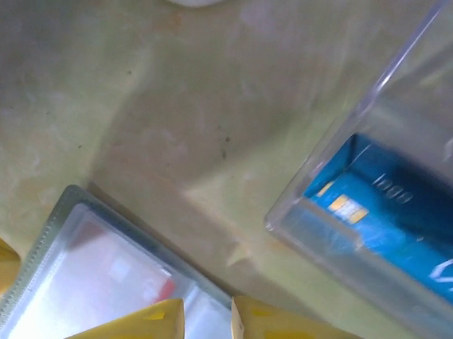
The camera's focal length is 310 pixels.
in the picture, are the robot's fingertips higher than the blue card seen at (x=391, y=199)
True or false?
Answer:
false
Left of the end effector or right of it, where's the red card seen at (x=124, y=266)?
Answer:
left
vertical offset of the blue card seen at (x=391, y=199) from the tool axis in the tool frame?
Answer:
up: 2.9 cm
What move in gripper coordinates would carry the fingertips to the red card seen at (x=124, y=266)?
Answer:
left: 3.9 cm, down: 2.3 cm, forward: 5.0 cm
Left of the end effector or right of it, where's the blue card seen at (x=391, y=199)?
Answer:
right
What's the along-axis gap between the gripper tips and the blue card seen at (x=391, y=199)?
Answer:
1.9 cm
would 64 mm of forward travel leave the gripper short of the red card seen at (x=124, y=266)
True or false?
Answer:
false
